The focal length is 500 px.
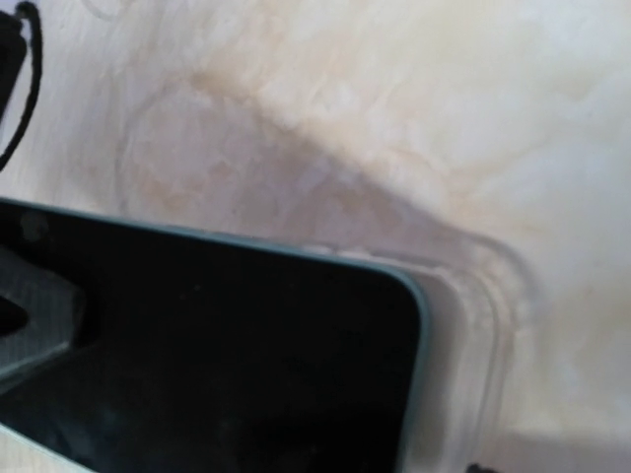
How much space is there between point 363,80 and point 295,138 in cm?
2.9

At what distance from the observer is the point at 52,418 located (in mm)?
126

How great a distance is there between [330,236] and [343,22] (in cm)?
6.4

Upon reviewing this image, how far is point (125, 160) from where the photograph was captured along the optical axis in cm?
24.8

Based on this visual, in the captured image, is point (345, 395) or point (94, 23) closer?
point (345, 395)

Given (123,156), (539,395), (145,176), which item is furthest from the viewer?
(123,156)

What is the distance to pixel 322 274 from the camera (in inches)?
4.16

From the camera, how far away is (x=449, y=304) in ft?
0.35

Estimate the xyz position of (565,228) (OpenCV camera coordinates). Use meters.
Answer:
(0.049, -0.002, 0.090)

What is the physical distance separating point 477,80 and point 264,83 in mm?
82

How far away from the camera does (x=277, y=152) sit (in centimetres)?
15.7

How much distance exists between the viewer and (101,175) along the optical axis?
0.27 meters

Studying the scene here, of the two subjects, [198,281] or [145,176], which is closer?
[198,281]

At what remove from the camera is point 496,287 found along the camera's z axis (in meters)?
0.10

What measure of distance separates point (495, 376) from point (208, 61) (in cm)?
16.3

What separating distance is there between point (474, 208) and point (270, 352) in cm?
5.4

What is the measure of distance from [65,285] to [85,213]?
0.02 metres

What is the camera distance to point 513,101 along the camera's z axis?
0.10 m

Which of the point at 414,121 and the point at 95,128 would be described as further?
the point at 95,128

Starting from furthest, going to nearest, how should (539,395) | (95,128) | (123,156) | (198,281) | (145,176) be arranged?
(95,128) > (123,156) > (145,176) > (198,281) > (539,395)

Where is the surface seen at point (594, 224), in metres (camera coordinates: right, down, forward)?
(0.053, -0.002, 0.086)

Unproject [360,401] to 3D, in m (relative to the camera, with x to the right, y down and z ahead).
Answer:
(0.010, 0.033, 0.099)

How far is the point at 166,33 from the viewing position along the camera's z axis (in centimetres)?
23.5
